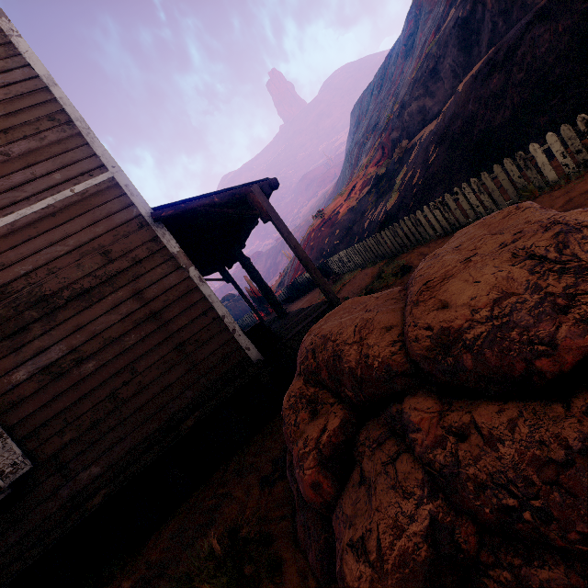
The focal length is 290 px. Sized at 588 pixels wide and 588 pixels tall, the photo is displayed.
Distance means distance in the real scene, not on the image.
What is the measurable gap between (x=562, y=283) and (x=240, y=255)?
7612mm

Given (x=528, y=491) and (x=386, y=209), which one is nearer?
(x=528, y=491)

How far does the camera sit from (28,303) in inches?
167

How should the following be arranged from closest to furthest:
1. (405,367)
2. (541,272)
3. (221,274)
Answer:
1. (541,272)
2. (405,367)
3. (221,274)

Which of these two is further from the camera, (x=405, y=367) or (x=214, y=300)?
(x=214, y=300)

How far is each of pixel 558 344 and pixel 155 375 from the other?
4.85 m

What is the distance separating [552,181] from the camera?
19.1ft

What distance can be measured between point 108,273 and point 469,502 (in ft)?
16.9

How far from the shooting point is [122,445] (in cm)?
437

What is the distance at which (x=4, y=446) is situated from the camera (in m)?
3.90

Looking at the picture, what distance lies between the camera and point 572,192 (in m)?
5.09

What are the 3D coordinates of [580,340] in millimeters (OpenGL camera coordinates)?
(1205, -195, -1238)

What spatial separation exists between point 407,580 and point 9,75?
7635 mm

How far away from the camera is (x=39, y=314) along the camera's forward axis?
14.0 feet

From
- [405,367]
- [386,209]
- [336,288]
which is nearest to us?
[405,367]

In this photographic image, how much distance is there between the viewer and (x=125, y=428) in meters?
4.41

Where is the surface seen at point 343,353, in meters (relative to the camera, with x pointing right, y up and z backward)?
(0.36, -0.44, -2.17)

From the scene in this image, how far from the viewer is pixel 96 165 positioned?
4.83 m

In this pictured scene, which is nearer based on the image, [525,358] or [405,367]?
[525,358]

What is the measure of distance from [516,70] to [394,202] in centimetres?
641

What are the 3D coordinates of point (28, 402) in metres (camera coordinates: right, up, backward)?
(-3.70, -1.51, -4.09)

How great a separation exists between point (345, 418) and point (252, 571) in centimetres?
155

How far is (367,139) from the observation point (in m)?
36.8
